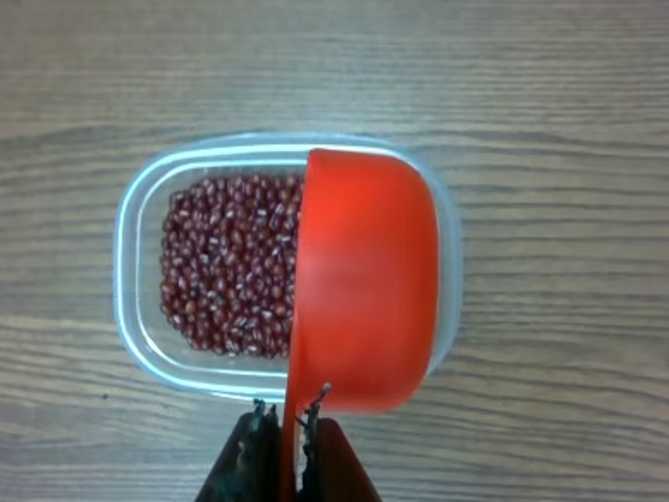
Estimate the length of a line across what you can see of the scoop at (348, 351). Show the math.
Real span ≈ 2.5 cm
Endpoints: (292, 347), (428, 358)
Span in the image = √((428 - 292)² + (358 - 347)²) = 136 px
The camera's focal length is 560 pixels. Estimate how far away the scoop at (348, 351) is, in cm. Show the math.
Distance from the camera = focal length · real span / span in the image = 560 · 2.5 / 136 = 10.3 cm
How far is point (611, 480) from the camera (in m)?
0.31
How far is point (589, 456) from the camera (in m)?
0.31
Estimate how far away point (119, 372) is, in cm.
33.5
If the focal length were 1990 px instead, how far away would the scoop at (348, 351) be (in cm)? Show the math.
Distance from the camera = focal length · real span / span in the image = 1990 · 2.5 / 136 = 36.6 cm
